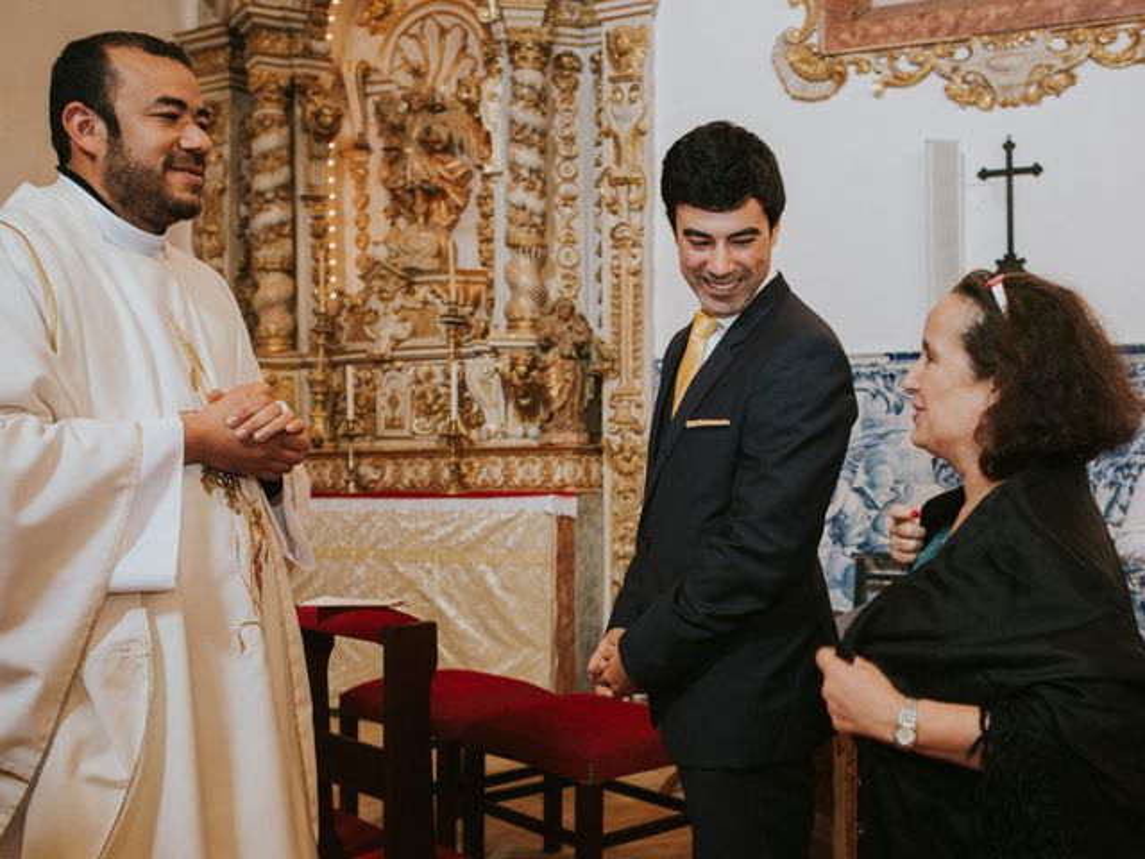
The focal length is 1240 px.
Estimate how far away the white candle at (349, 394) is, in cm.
710.5
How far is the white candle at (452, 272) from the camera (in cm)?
669.1
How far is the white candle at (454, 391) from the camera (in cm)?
647.7
